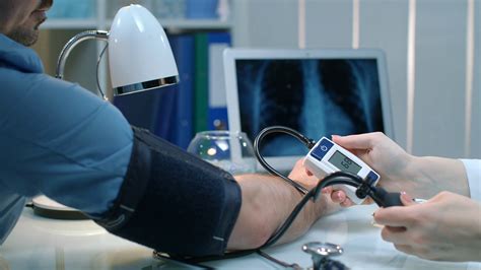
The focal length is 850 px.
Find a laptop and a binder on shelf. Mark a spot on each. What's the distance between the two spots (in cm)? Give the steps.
Laptop: pixel (304, 95), depth ≈ 175.6 cm
Binder on shelf: pixel (184, 88), depth ≈ 204.2 cm
Gap across the image ≈ 26.9 cm
Depth gap = 204.2 − 175.6 = 28.6 cm
Total distance = √(gap across the image² + depth gap²) = √(26.9² + 28.6²) = 39.3 cm
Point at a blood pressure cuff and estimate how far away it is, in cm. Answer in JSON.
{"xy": [174, 201], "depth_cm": 103.1}
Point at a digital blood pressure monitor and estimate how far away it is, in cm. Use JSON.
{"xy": [338, 162], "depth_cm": 123.3}
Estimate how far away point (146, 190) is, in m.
1.021
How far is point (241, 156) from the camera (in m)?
1.507
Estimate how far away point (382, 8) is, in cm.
218.1
